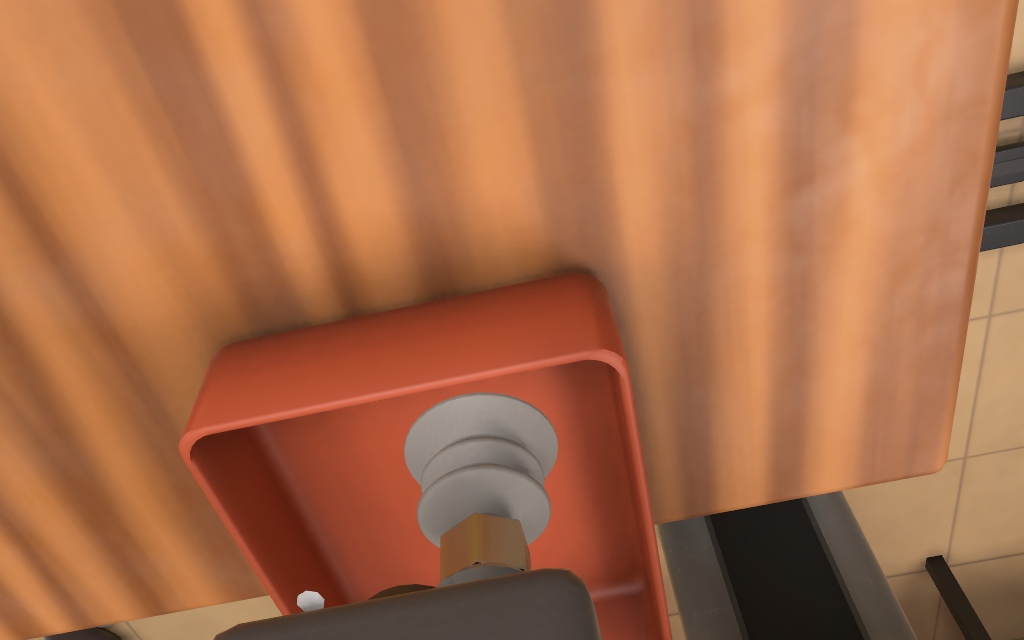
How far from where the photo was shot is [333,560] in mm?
374

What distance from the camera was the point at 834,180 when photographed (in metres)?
0.281

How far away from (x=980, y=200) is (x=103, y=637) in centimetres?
172.5

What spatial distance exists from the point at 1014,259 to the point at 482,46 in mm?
1225

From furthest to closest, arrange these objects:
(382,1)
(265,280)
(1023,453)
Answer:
(1023,453), (265,280), (382,1)

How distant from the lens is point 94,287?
0.288m

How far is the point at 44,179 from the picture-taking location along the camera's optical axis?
0.264m

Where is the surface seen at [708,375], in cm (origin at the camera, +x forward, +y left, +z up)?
(33.0, -7.9, -2.2)

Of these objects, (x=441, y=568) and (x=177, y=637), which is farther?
(x=177, y=637)

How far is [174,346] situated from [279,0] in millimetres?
136

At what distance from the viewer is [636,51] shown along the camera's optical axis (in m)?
0.251

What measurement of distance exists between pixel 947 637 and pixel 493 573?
6.756 feet

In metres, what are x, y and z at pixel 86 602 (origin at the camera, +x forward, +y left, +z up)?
(0.390, 0.202, -0.134)

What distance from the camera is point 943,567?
160.6 cm

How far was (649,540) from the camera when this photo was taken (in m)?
0.310

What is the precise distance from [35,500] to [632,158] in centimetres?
28.5

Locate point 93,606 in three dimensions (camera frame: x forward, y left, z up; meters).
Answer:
(0.393, 0.200, -0.137)

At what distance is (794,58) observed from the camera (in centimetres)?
25.5

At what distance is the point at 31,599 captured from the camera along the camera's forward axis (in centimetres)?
38.7

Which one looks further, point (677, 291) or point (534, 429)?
point (677, 291)

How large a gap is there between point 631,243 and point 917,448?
0.175 m

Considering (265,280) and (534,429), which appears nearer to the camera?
(534,429)

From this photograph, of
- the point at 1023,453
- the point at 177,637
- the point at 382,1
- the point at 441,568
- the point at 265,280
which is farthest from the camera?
the point at 177,637
